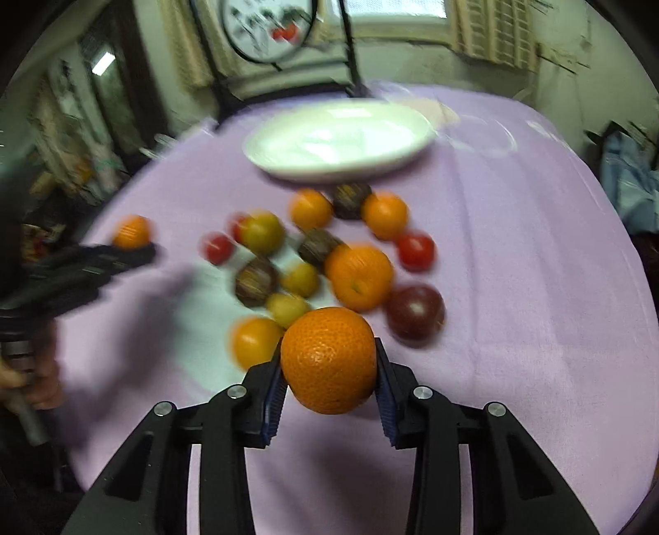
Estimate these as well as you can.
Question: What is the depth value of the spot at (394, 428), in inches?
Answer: 2.5 inches

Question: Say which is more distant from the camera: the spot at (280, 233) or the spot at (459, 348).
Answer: the spot at (280, 233)

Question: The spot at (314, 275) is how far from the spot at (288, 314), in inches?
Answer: 1.3 inches

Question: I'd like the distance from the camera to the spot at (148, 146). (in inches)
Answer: 43.6 inches

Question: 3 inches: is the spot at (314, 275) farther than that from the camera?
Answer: yes

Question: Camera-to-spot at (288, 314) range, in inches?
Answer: 6.4 inches

